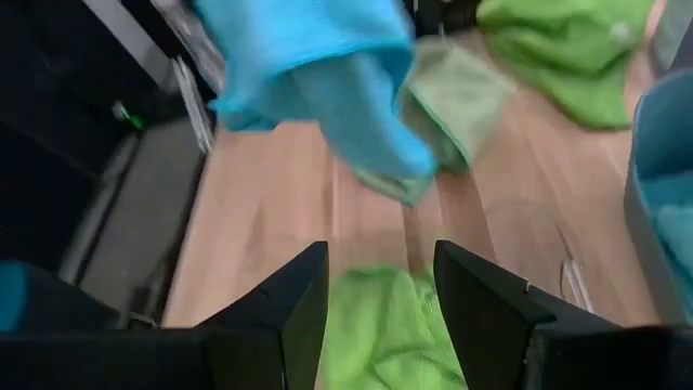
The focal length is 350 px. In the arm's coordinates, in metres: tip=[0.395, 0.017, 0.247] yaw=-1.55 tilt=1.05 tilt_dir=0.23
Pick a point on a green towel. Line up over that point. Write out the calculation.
Green towel: pixel (388, 352)
Where the gripper would land: (465, 388)
Gap right in the image ~ -0.046 m
Gap up in the image ~ 0.014 m
Image right, in the arm's axes = (cos(yaw), sin(yaw)) = (cos(-1.55), sin(-1.55)) = (0.021, -1.000)
Image up, in the arm's axes = (-sin(yaw), cos(yaw)) = (1.000, 0.021)
Move = gap right * image right + gap up * image up = -0.046 * (0.021, -1.000) + 0.014 * (1.000, 0.021) = (0.013, 0.046) m
Goal = tip + move = (0.395, 0.017) + (0.013, 0.046) = (0.408, 0.063) m
Length of the move = sqrt(0.013**2 + 0.046**2) = 0.048 m
Lined up before moving (within 0.02 m)? 0.048 >= 0.02, so no
